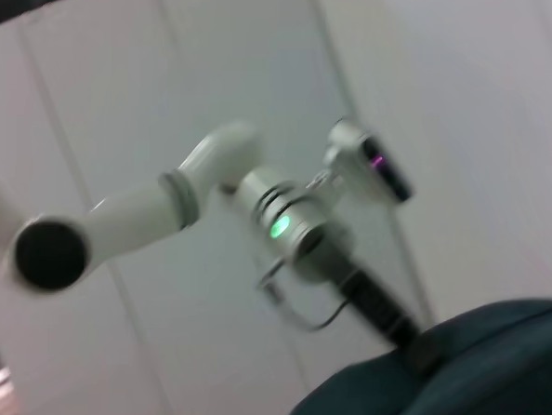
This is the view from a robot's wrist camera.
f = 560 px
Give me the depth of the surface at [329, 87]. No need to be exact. 1.20 m
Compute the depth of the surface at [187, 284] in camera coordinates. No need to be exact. 1.20 m
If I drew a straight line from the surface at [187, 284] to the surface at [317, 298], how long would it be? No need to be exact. 0.28 m
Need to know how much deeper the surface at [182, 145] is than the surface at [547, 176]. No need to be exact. 0.50 m
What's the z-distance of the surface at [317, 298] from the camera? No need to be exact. 1.22 m
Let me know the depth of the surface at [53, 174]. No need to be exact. 1.16 m
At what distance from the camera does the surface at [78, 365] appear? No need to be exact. 1.19 m
